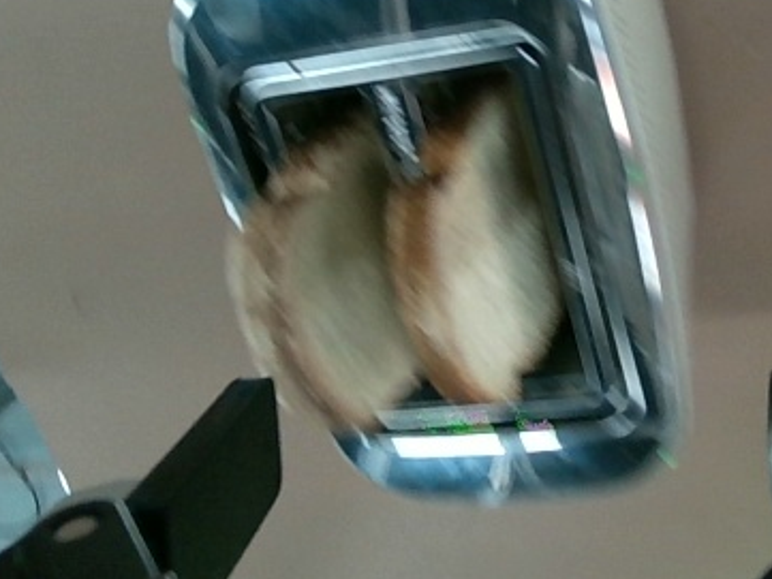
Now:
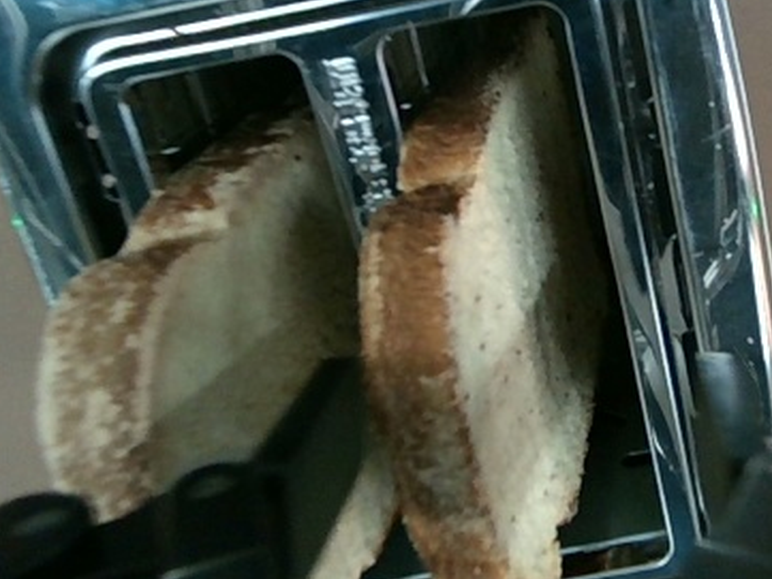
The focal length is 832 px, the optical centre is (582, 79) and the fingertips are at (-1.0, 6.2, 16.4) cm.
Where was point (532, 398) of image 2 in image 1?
[505, 293]
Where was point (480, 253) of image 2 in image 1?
[460, 207]
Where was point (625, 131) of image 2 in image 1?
[557, 142]
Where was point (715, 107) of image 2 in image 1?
[609, 131]
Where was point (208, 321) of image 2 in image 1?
[318, 239]
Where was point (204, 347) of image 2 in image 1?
[315, 251]
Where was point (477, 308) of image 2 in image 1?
[458, 239]
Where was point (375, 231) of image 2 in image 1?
[395, 194]
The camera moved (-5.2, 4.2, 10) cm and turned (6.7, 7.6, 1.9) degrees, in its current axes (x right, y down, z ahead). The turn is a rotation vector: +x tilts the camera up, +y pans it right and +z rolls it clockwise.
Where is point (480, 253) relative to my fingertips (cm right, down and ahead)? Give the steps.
Same point in image 1: (460, 207)
Lens distortion: small
With the camera's turn undone = (460, 207) rotated by (-6.7, -7.6, -1.9) degrees = (346, 320)
Shift in x = 346 − 480 = -134 px
Pixels from centre = 346 − 582 = -236 px
Depth = (focal length × move right − pixels from centre × move ahead) ÷ shift = (832 × (-5.2) − (-236) × 10) ÷ (-134) = (-4326.4 − (-2360)) ÷ (-134) = -1966.4 ÷ (-134) = 14.7 cm
Right of the camera = (x − centre x) × depth ÷ focal length = (480 − 582) × 14.7 ÷ 832 = -1.8 cm
Down from the camera = (y − centre y) × depth ÷ focal length = (253 − 79) × 14.7 ÷ 832 = 3.1 cm
From the fingertips = (right, down, depth) − fingertips = (-1.8, 3.1, 14.7) − (-1.0, 6.2, 16.4) = (-0.8, -3.1, -1.7) cm
Between the fingers? no
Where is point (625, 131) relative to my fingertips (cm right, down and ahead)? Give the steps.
Same point in image 1: (557, 142)
Lens distortion: small
With the camera's turn undone = (557, 142) rotated by (-6.7, -7.6, -1.9) degrees = (448, 245)
Shift in x = 448 − 625 = -177 px
Pixels from centre = 448 − 582 = -134 px
Depth = (focal length × move right − pixels from centre × move ahead) ÷ shift = (832 × (-5.2) − (-134) × 10) ÷ (-177) = (-4326.4 − (-1340)) ÷ (-177) = -2986.4 ÷ (-177) = 16.9 cm
Right of the camera = (x − centre x) × depth ÷ focal length = (625 − 582) × 16.9 ÷ 832 = 0.9 cm
Down from the camera = (y − centre y) × depth ÷ focal length = (131 − 79) × 16.9 ÷ 832 = 1.1 cm
From the fingertips = (right, down, depth) − fingertips = (0.9, 1.1, 16.9) − (-1.0, 6.2, 16.4) = (1.9, -5.1, 0.5) cm
Between the fingers? no
